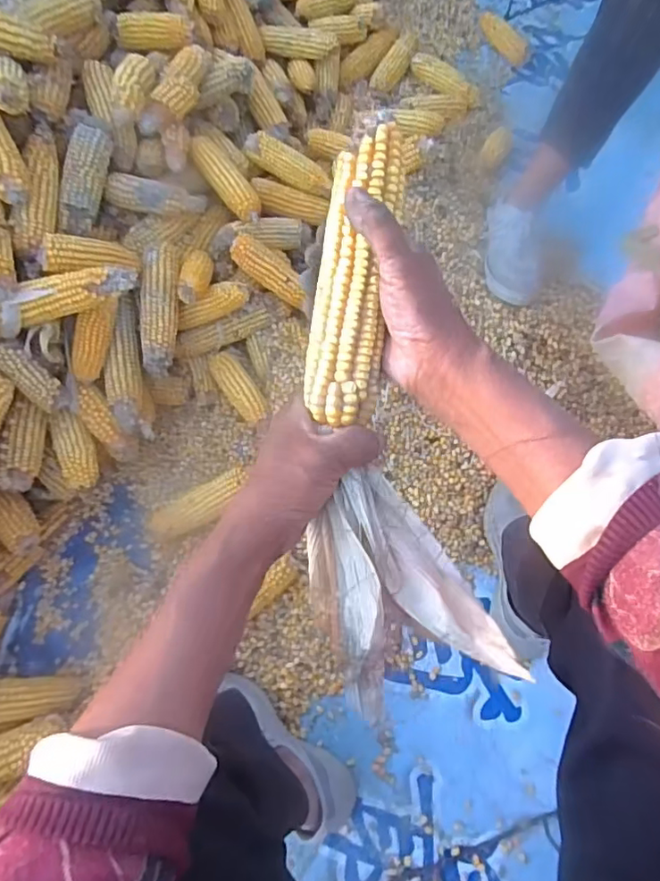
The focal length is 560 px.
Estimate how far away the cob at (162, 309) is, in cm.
76.0
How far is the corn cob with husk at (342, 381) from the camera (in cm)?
33.4
